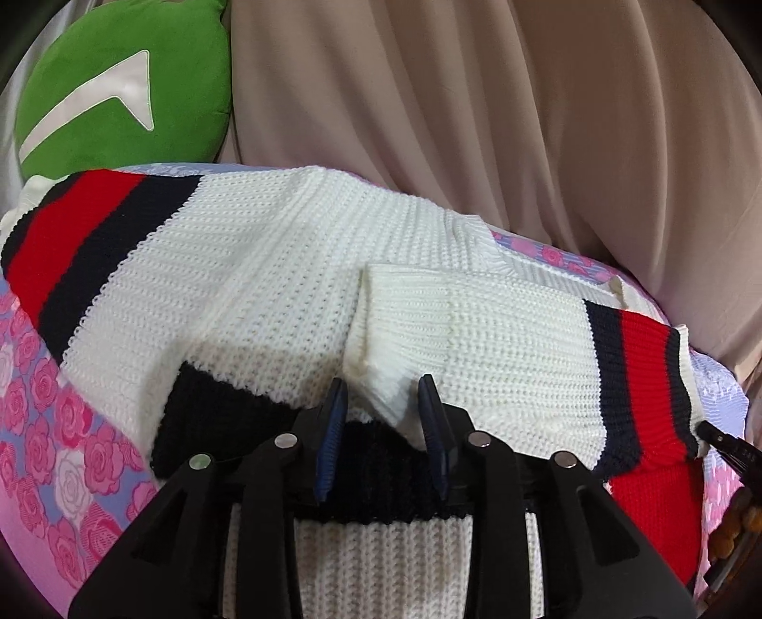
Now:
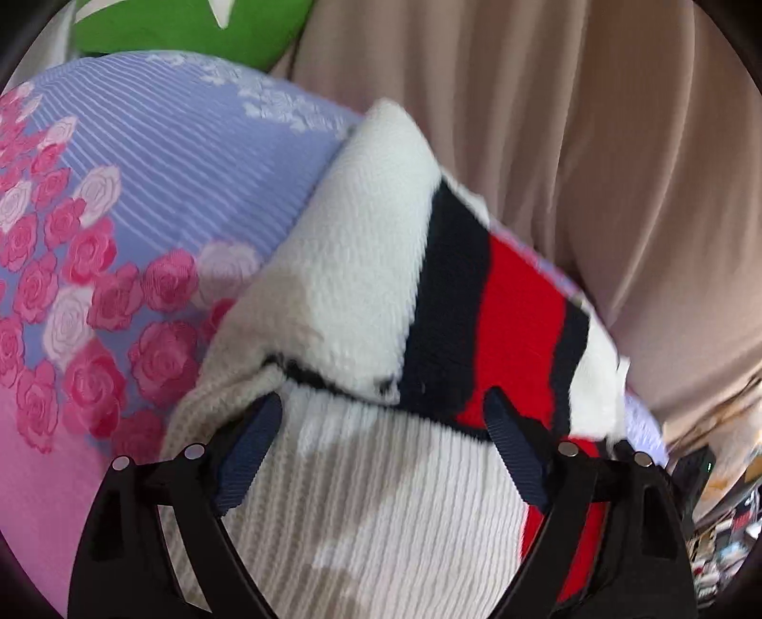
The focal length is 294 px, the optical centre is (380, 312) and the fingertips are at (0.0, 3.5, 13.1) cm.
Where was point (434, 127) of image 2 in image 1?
[404, 161]
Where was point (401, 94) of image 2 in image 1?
[354, 134]
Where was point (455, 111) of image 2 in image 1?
[418, 138]
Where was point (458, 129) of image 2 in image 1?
[429, 155]
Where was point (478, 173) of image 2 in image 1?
[469, 192]
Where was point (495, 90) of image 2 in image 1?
[449, 99]
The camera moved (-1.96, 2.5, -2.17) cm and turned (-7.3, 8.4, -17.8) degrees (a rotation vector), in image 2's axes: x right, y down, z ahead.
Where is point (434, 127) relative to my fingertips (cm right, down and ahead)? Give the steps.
Match in image 1: (404, 161)
Lens distortion: too large to triangulate
Depth by eye ~ 24.5 cm
Right of the camera ~ 5.3 cm
Down from the camera ~ -18.3 cm
From the fingertips = (right, down, depth) - fingertips = (5.3, -18.3, 24.5) - (0.0, 3.5, 13.1) = (5.3, -21.8, 11.4) cm
Would closing now pinch that exact spot? no
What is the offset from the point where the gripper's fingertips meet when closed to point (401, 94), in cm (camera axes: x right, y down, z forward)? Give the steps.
Match in image 1: (354, 134)
Lens distortion: large, but it mostly cancels out here
With the camera's turn undone = (354, 134) rotated by (7.3, -8.4, 17.8) degrees = (374, 70)
Shift in x = 374 - 401 = -27 px
Pixels from centre = 374 - 380 = -6 px
Depth = (focal length * move right - pixels from centre * move ahead) / shift = (294 * (-1.96) - (-6) * (-2.17)) / (-27) = (-576.24 - 13.02) / (-27) = -589.26 / (-27) = 21.8 cm
Right of the camera ~ 2.0 cm
Down from the camera ~ -20.3 cm
From the fingertips = (right, down, depth) - fingertips = (2.0, -20.3, 21.8) - (0.0, 3.5, 13.1) = (2.0, -23.8, 8.7) cm
Would closing now pinch that exact spot? no
